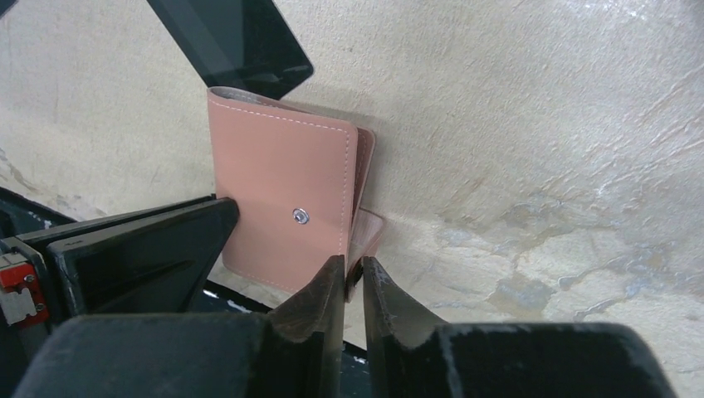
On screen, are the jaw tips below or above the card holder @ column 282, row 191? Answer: below
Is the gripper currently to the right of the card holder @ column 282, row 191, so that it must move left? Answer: yes
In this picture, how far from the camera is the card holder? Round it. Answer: 17cm
